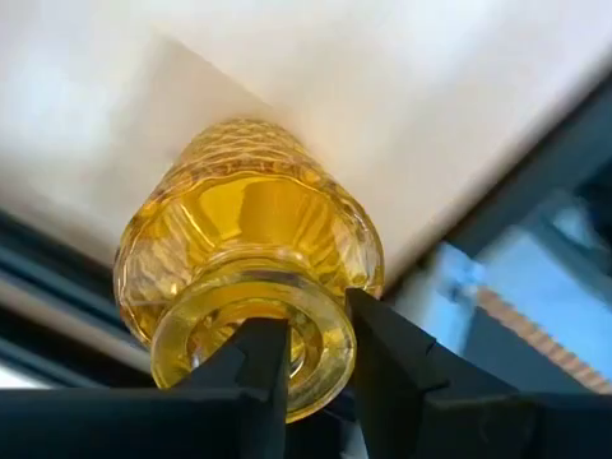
the spot at (14,255) camera distance - 17.8 cm
measured depth of the spot at (319,185) - 10.5 cm
the yellow vase located at (249,260) camera depth - 9.1 cm
the spot at (341,337) depth (from camera) - 8.9 cm
farther from camera (the spot at (545,216) vs the spot at (112,96)) - the spot at (545,216)
farther one between the spot at (82,98) and the spot at (319,205) - the spot at (82,98)
measured distance the spot at (319,185) to the yellow vase located at (249,260) - 2.8 cm
